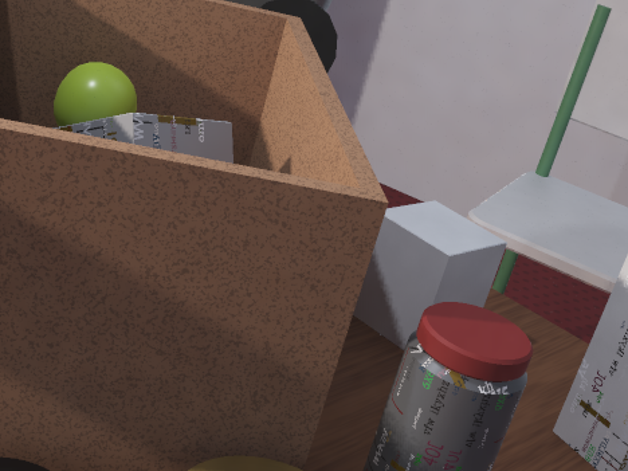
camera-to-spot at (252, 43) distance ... 93.6 cm
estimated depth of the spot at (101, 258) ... 59.8 cm
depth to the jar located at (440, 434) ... 63.8 cm
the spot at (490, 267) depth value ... 94.8 cm
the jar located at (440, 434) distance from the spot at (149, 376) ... 16.9 cm
